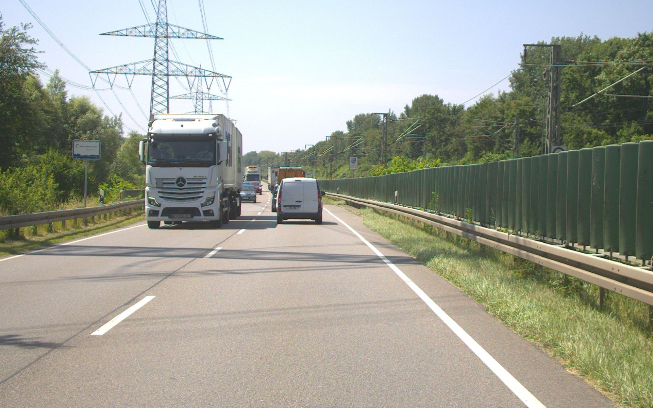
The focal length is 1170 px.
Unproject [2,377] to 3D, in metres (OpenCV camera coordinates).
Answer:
(-2.49, 1.37, 9.00)

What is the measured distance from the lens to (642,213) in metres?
12.3

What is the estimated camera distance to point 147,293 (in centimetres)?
1592

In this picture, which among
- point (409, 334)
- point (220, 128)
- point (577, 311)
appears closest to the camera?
point (409, 334)

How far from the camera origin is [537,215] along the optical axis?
18326 millimetres

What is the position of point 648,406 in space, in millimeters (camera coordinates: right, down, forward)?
(2197, 1388, 7896)

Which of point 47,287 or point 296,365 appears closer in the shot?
point 296,365

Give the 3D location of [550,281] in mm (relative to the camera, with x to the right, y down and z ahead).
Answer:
(3219, 1150, 16617)

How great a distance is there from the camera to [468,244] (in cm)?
2639

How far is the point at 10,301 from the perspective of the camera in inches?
582

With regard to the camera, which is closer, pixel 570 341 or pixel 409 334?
pixel 570 341

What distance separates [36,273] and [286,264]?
4704 millimetres

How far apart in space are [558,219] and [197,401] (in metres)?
9.35

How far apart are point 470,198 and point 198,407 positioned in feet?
64.0

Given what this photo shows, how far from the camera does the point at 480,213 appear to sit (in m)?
24.9

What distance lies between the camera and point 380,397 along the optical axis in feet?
27.3

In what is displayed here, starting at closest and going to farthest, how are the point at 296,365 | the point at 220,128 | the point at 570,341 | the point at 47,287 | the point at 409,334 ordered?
the point at 296,365 < the point at 570,341 < the point at 409,334 < the point at 47,287 < the point at 220,128

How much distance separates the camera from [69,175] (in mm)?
71640

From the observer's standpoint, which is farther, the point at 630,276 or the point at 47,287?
the point at 47,287

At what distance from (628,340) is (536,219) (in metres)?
8.09

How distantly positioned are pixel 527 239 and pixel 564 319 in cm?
464

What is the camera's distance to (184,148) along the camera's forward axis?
41189mm

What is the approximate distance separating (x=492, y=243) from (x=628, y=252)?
8353mm
